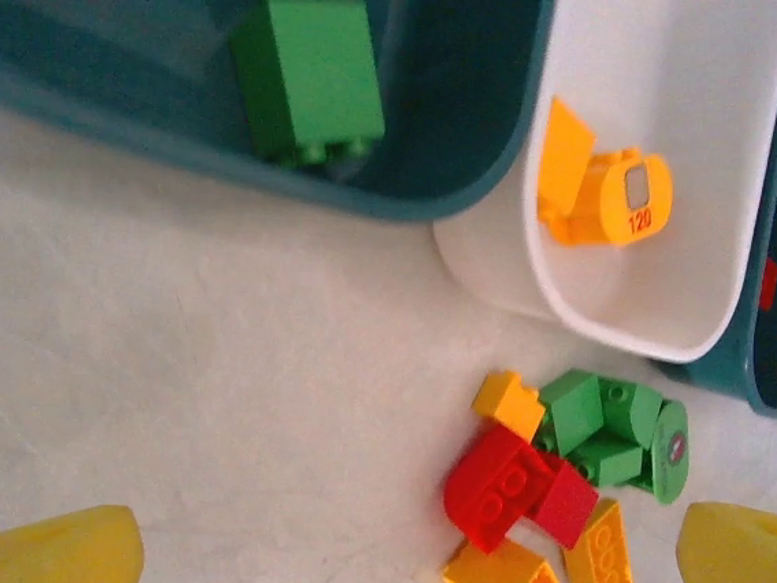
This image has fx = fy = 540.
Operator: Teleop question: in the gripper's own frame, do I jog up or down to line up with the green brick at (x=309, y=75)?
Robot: Up.
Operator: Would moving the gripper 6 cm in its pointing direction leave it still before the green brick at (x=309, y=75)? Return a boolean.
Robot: True
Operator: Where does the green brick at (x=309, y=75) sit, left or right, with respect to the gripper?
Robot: Left.
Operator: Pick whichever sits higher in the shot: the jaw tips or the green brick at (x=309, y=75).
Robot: The green brick at (x=309, y=75).
